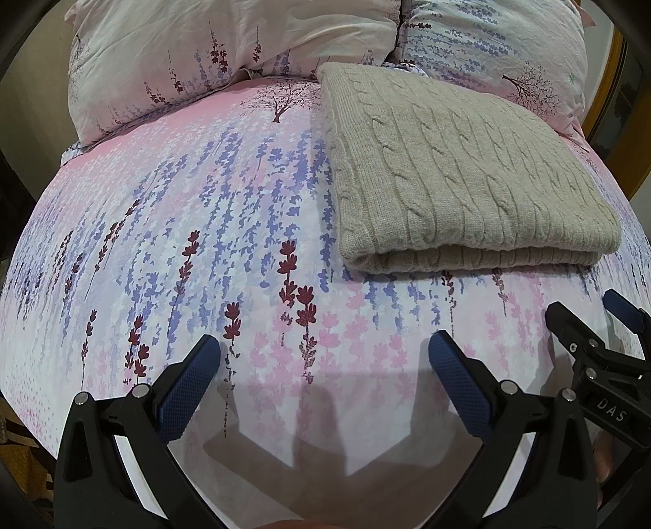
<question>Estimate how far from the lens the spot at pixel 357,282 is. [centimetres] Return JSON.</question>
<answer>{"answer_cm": 12.3}</answer>
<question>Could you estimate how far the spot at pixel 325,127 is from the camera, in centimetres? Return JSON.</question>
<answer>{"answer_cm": 17.6}</answer>
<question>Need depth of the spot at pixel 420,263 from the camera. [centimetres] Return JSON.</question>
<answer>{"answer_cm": 11.9}</answer>
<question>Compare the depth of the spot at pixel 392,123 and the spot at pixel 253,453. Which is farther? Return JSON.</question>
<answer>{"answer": "spot at pixel 392,123"}</answer>
